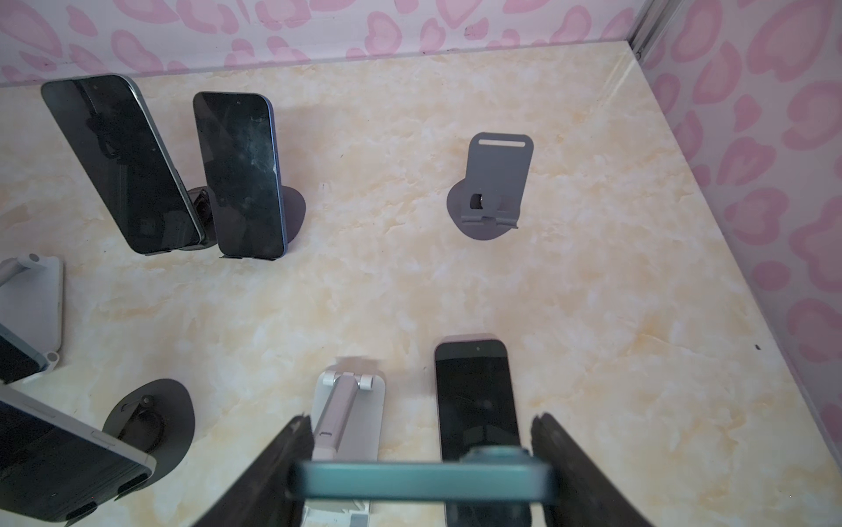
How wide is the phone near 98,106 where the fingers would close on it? 3.0 in
